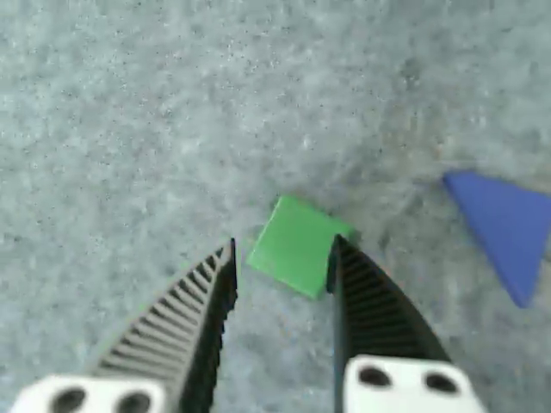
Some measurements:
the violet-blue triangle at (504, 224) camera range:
0.150 m
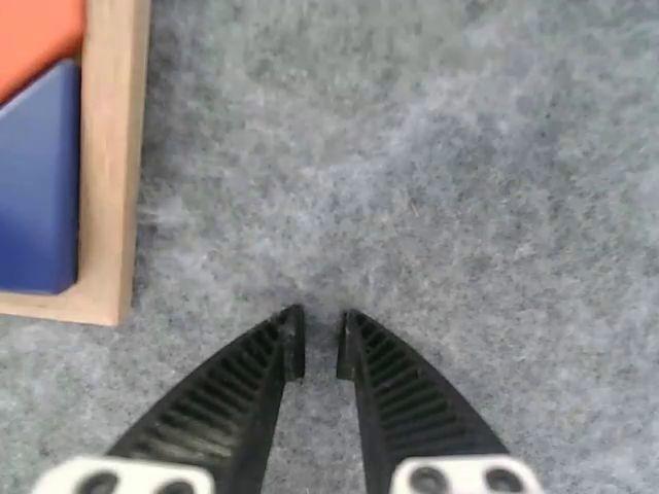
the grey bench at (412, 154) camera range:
0.109 m
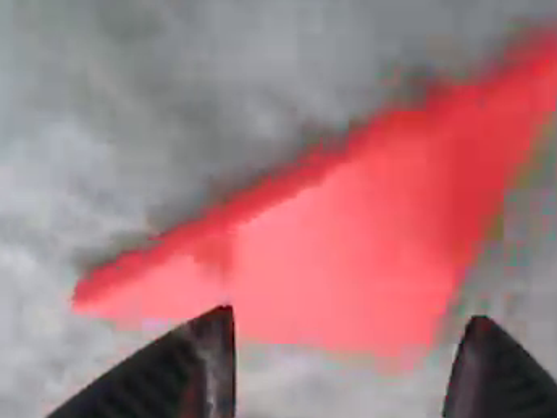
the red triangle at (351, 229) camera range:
0.133 m
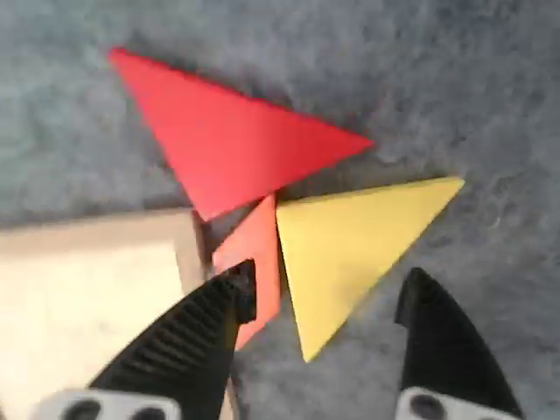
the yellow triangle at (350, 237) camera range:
0.148 m
